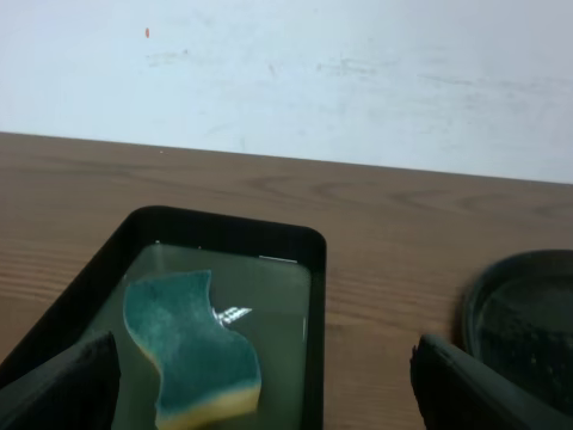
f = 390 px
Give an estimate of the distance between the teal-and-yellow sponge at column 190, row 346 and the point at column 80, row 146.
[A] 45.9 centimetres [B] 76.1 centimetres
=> [A] 45.9 centimetres
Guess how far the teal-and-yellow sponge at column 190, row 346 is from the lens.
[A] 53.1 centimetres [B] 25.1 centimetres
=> [B] 25.1 centimetres
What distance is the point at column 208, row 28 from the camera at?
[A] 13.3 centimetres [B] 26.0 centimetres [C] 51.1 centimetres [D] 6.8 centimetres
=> [C] 51.1 centimetres
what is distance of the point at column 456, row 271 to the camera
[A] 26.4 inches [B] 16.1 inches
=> [B] 16.1 inches
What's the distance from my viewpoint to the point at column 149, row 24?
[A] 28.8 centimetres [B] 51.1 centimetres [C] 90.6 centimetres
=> [B] 51.1 centimetres
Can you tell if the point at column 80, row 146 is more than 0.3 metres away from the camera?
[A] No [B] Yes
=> [B] Yes
